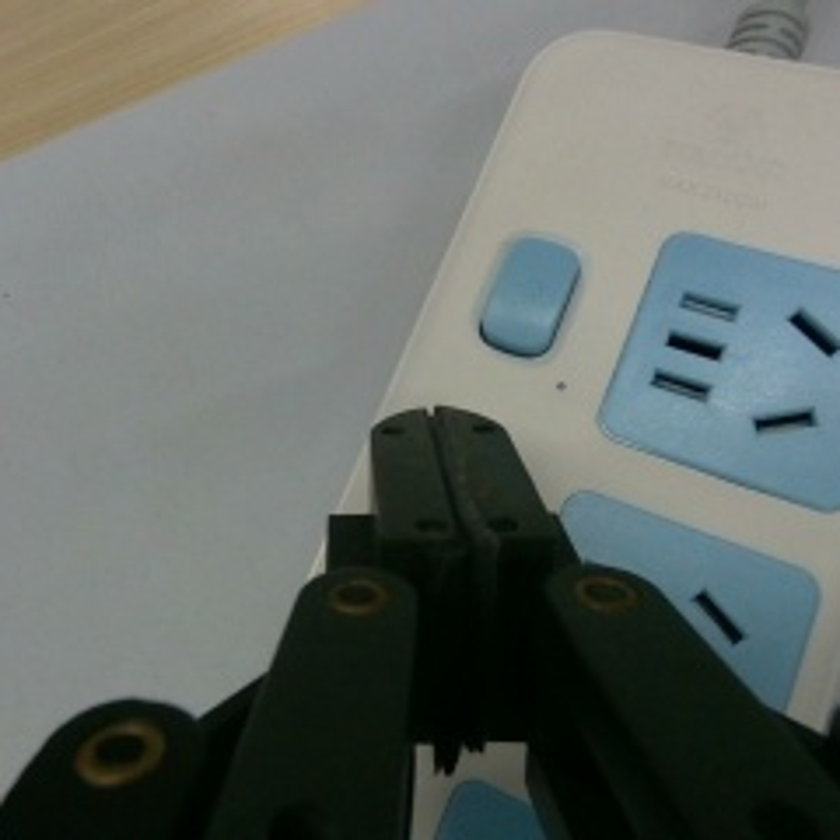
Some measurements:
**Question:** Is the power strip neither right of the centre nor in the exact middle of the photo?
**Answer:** No

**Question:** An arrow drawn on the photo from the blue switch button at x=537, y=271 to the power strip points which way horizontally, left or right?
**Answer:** Right

